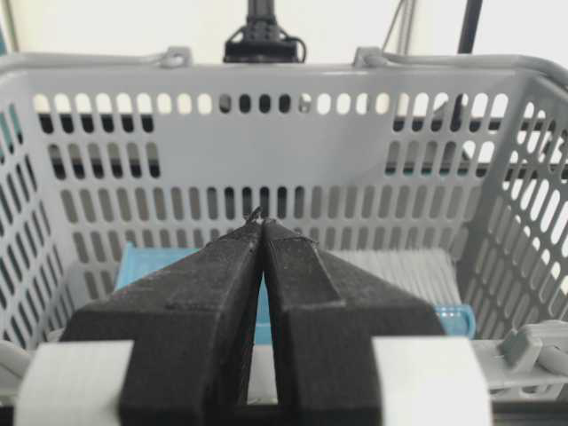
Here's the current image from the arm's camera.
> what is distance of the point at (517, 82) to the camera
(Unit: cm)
40.2cm
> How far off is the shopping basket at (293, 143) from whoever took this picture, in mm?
429mm
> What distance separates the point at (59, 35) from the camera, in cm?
88.0cm
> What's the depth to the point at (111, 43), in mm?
887mm
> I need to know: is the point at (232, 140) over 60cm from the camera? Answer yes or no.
no
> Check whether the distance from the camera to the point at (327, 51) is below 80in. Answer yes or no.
yes
